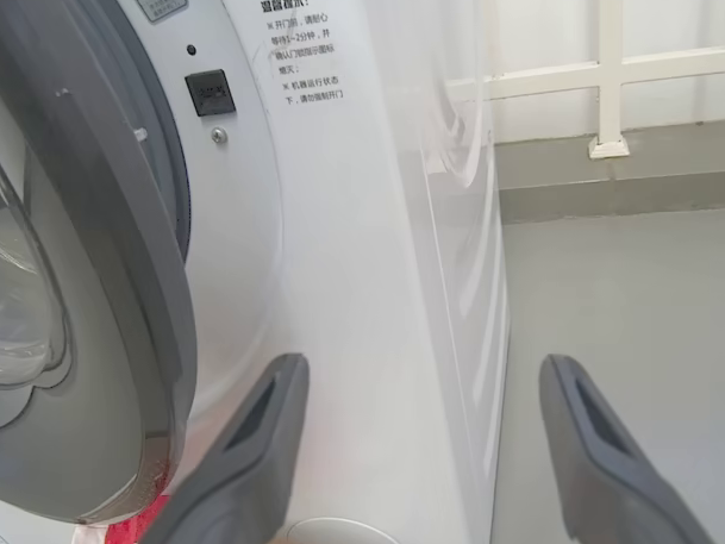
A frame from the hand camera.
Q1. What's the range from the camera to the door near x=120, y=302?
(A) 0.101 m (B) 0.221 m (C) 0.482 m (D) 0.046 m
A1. (B) 0.221 m

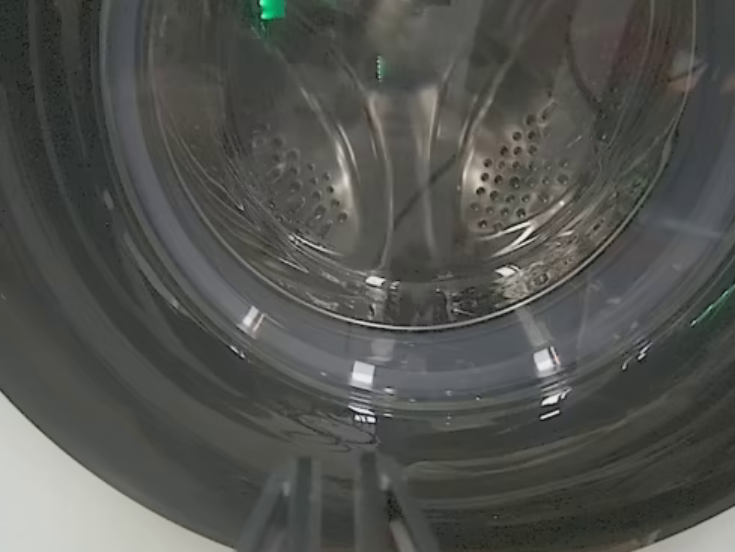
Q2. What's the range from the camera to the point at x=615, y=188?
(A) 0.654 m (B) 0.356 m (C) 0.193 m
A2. (B) 0.356 m

